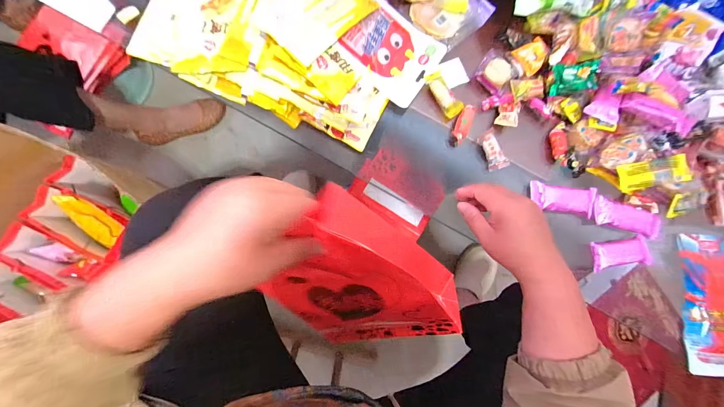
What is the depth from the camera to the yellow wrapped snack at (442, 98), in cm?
45.1
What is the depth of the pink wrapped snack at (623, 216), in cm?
44.4
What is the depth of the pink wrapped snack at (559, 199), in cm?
44.4
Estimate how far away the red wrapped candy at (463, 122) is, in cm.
44.8
